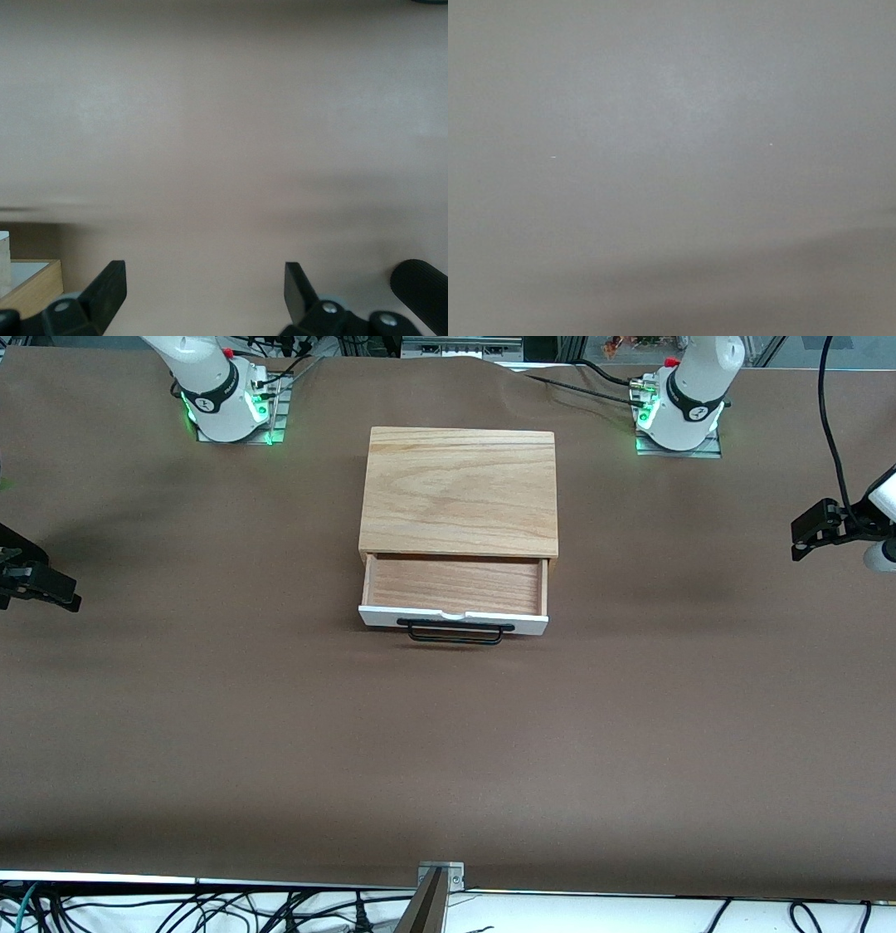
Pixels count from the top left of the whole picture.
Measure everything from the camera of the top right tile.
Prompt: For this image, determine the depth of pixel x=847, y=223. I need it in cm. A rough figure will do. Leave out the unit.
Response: 57

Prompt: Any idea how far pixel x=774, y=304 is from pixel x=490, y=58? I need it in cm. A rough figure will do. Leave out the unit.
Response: 48

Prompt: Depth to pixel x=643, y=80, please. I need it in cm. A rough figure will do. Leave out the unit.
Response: 57

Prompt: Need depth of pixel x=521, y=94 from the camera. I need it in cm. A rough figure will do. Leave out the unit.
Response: 57

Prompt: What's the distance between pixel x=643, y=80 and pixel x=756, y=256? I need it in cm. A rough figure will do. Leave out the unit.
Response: 27

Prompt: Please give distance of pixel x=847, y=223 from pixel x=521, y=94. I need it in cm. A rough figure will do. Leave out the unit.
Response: 45

